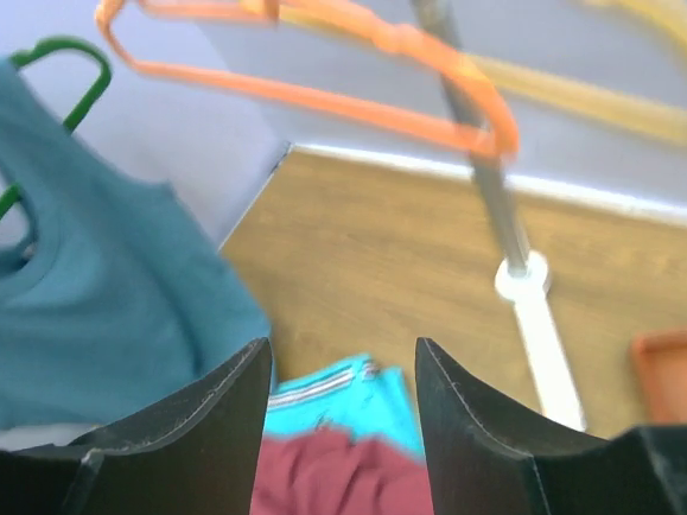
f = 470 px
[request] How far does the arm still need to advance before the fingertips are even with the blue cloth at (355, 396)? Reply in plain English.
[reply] The forward offset of the blue cloth at (355, 396) from the gripper's fingertips along the gripper's axis is 6.5 in.
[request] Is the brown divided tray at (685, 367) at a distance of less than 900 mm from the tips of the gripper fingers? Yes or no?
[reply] Yes.
